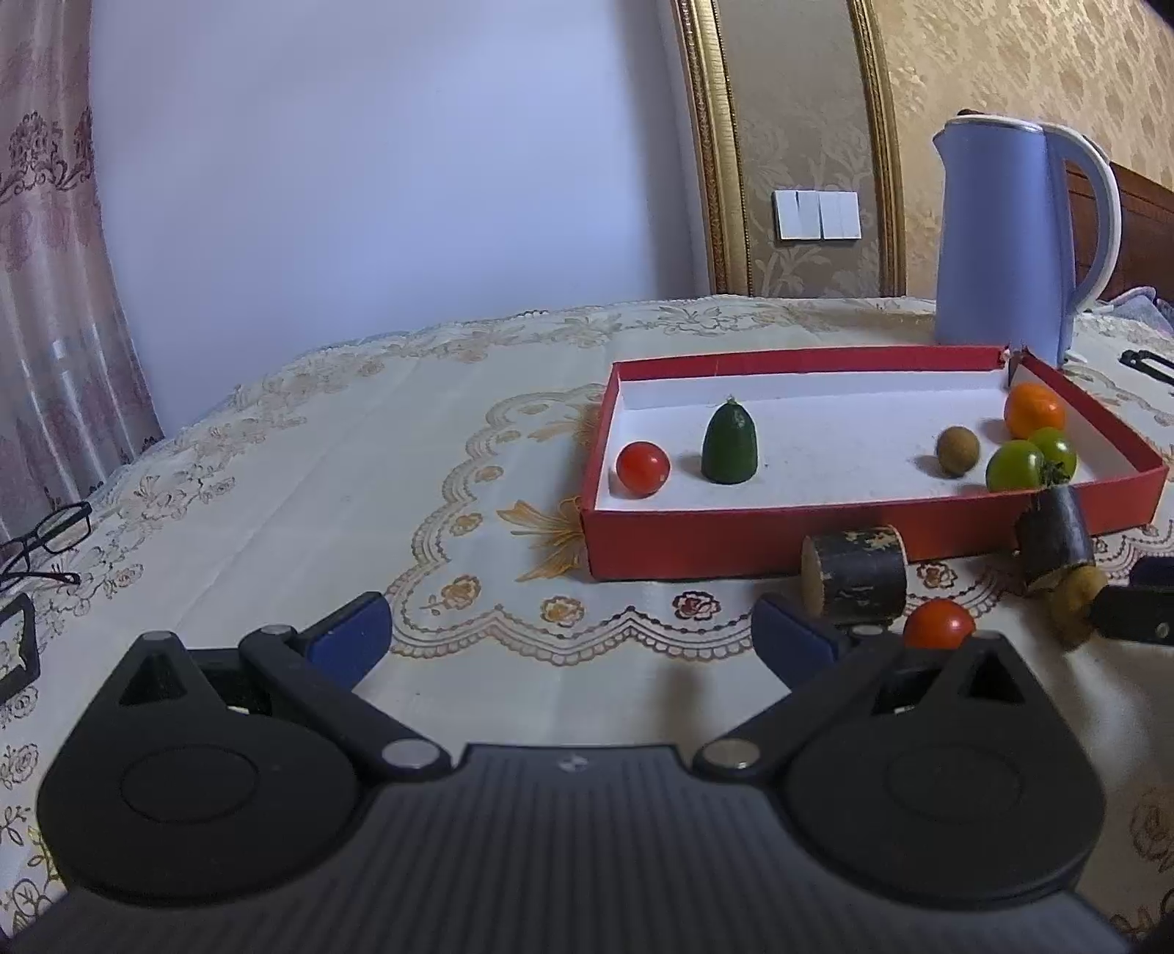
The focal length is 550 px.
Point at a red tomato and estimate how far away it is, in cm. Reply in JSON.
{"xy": [642, 465], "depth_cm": 26.5}
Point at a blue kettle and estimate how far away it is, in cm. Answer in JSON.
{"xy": [1009, 286], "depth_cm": 34.6}
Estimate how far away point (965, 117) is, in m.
0.318
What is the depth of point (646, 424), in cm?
35.0
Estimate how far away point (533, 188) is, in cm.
88.4
